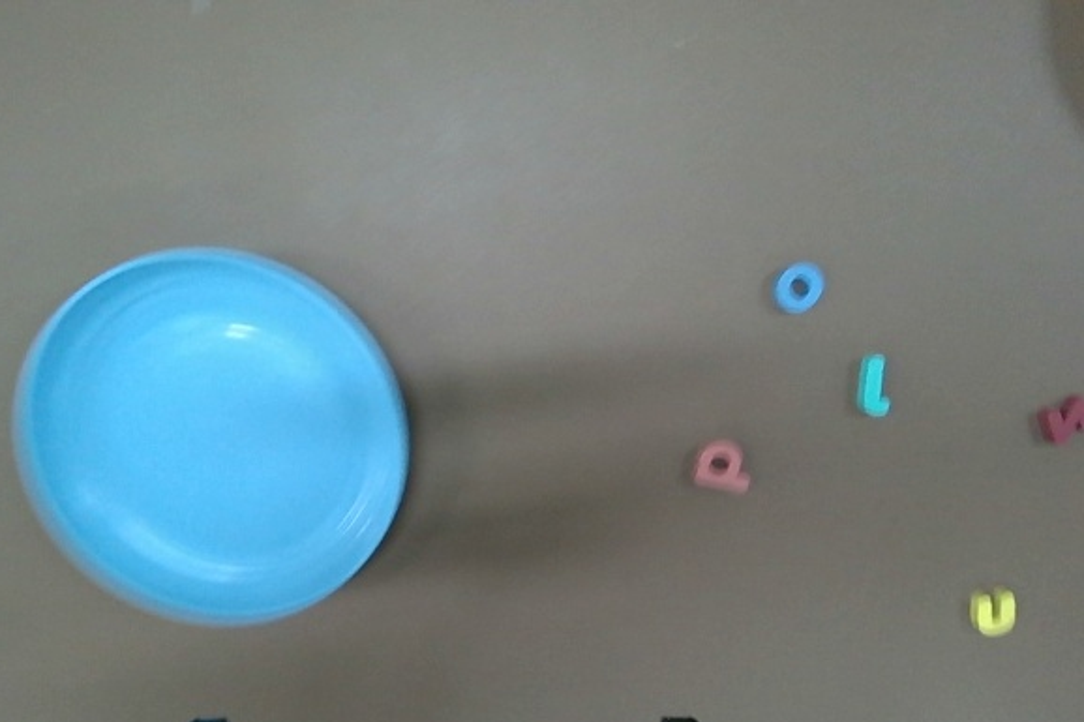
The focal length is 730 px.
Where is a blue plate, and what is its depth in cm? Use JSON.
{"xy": [210, 426], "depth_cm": 38.8}
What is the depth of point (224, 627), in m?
0.42
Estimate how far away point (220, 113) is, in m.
0.36
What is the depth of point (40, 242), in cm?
36.8
